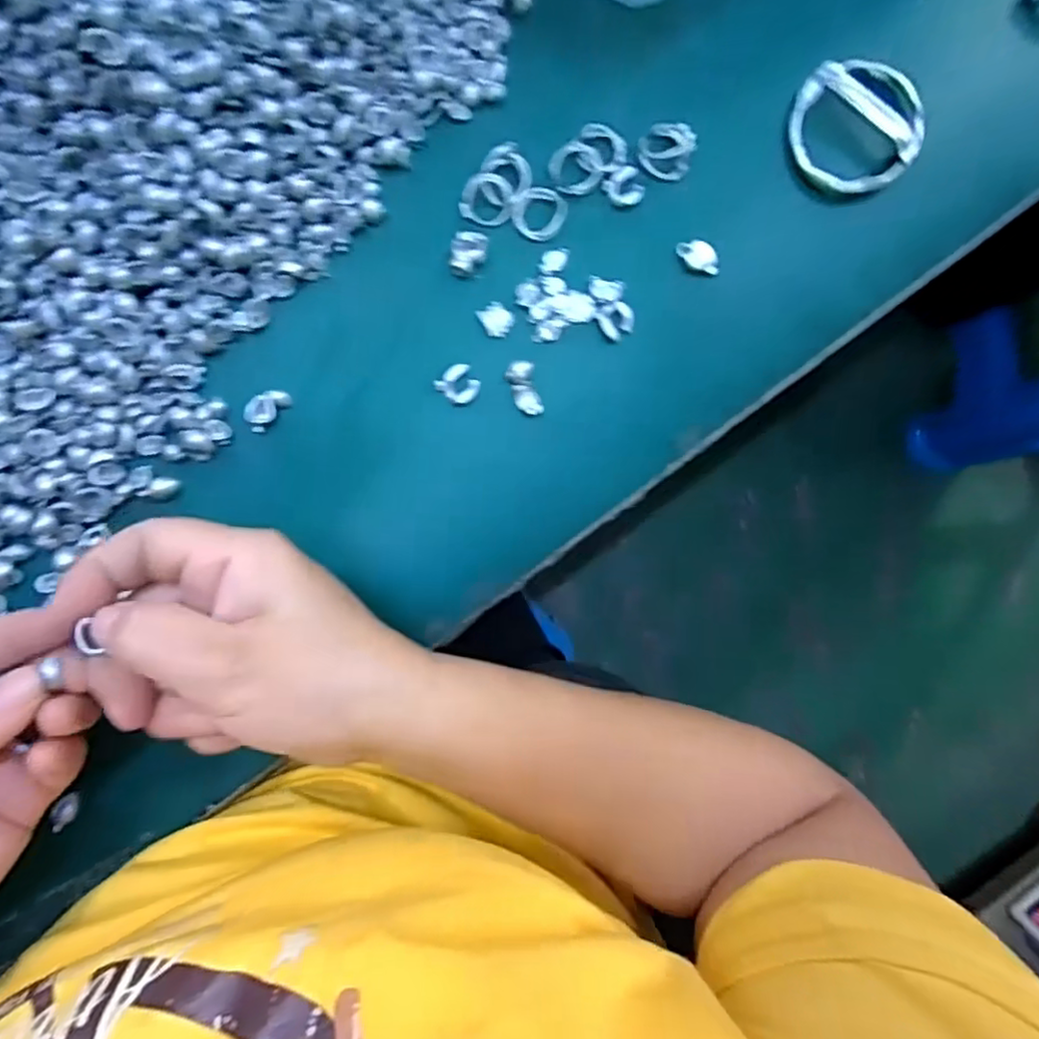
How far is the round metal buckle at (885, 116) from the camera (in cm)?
29.2
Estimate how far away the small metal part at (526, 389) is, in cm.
27.8
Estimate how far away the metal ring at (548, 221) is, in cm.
27.8
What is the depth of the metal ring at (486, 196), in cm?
27.5
